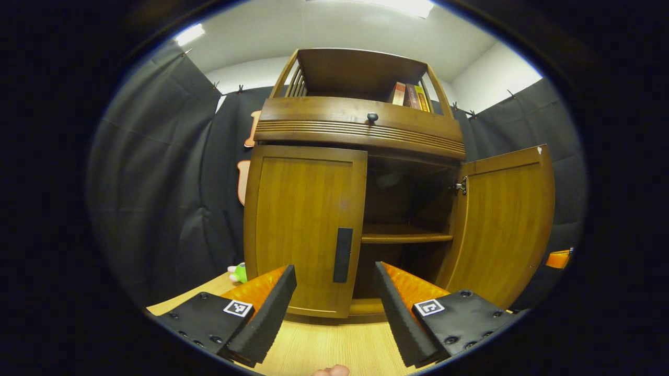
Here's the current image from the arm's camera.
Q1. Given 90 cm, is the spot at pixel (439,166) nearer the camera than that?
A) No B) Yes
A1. B

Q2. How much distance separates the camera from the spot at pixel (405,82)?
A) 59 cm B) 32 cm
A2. A

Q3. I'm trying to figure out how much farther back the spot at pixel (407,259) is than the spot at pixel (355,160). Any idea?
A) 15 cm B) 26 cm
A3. B

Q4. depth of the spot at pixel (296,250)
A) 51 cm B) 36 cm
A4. B

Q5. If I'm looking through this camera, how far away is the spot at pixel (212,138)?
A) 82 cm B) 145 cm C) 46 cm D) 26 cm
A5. A

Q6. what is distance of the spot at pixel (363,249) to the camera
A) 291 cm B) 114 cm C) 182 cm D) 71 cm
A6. D

